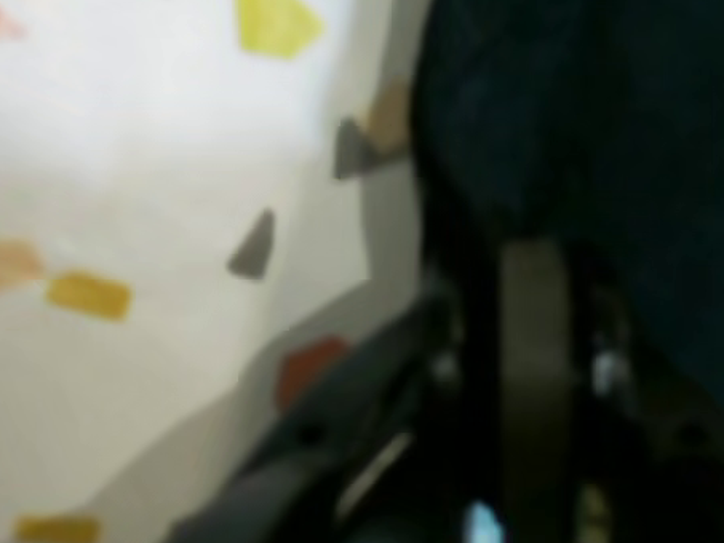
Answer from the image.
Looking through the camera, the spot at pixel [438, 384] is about 3.6 inches away.
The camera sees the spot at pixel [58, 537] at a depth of 4.5 inches.
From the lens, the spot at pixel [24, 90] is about 4.7 inches away.
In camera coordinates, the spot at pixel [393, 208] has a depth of 4.8 inches.
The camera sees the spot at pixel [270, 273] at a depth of 4.7 inches.
